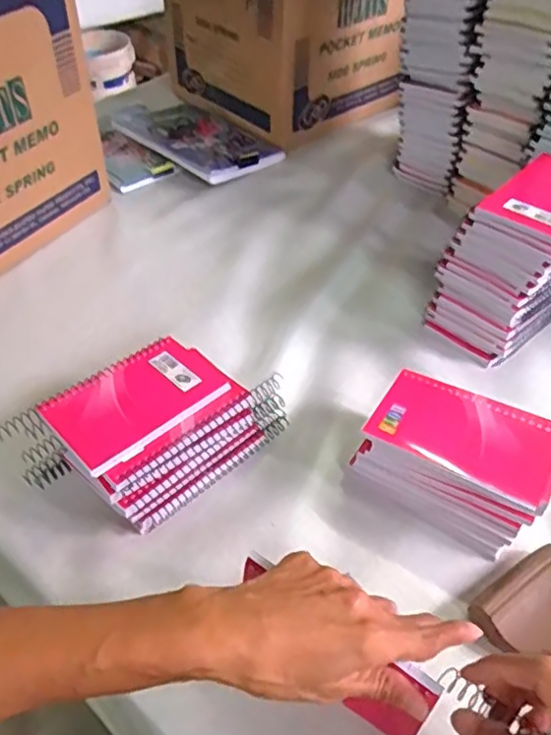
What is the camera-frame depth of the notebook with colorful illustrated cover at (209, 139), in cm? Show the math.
Edge pixels: (112, 119), (284, 157)
Actual size parallel to the image plane ~ 26.0 cm
Apparent size = sqrt((284 - 112)**2 + (157 - 119)**2) = 176 px
Focal length ~ 610 px
Depth = focal length * actual size / apparent size = 610 * 26.0 / 176 = 90.1 cm
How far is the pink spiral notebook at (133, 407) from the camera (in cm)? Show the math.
Edge pixels: (64, 444), (206, 358)
Actual size parallel to the image plane ~ 13.2 cm
Apparent size = sqrt((206 - 64)**2 + (444 - 358)**2) = 166 px
Depth = focal length * actual size / apparent size = 610 * 13.2 / 166 = 48.5 cm
